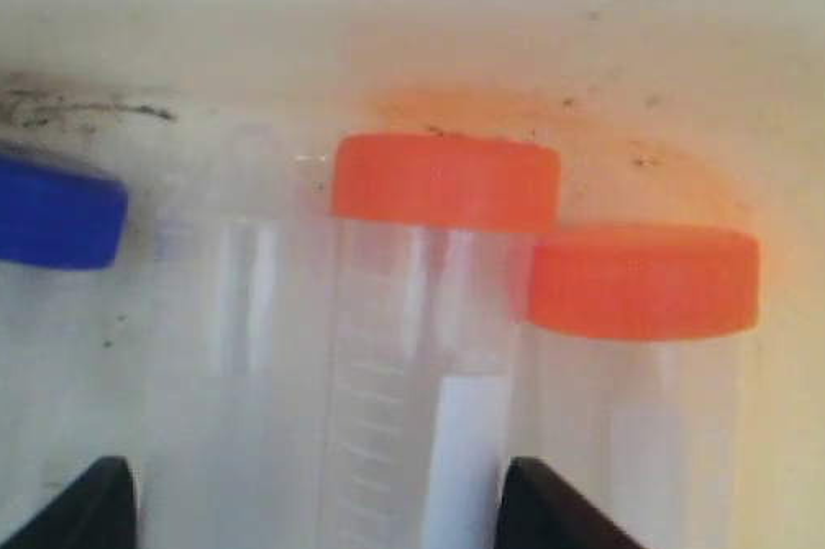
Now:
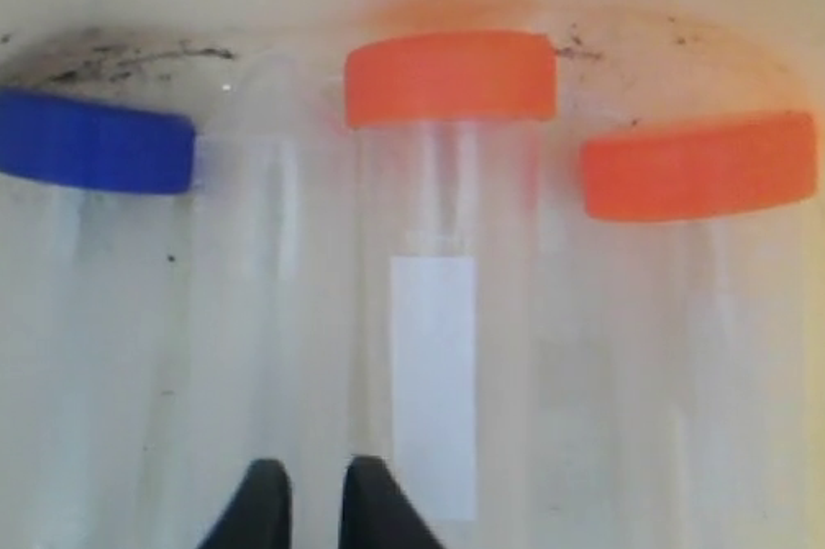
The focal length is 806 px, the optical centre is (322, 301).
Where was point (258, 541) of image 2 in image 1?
on the gripper
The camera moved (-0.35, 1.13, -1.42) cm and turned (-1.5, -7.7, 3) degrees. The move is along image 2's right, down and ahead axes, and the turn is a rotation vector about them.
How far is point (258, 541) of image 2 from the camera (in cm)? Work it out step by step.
In image 1: it moves with the camera, so can't triangulate
Depth ≈ 9.1 cm
